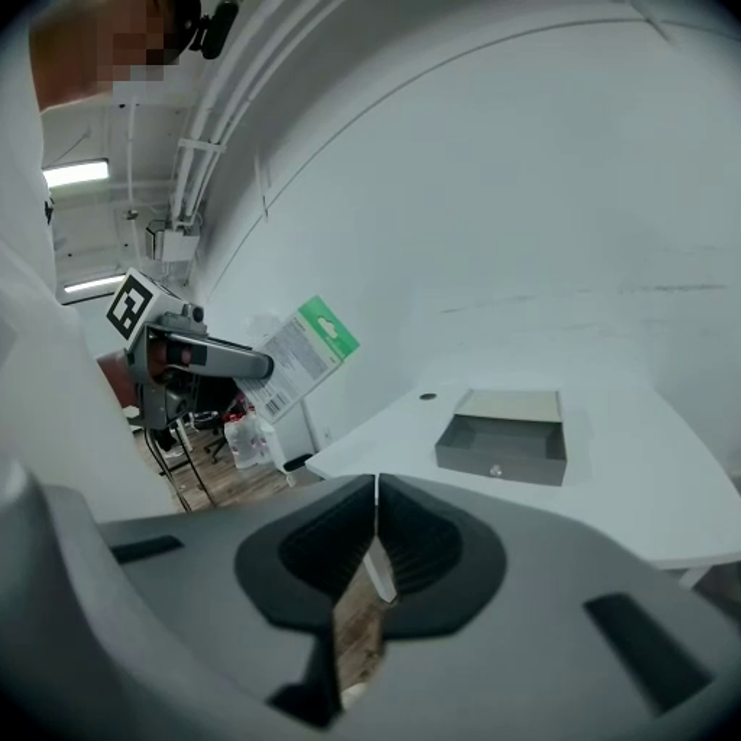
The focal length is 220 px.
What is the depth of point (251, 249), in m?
1.44
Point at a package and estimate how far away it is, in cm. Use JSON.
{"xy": [301, 355], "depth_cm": 20.5}
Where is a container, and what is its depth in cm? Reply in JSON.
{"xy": [505, 439], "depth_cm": 39.6}
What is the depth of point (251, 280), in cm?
155.0
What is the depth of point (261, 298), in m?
1.51
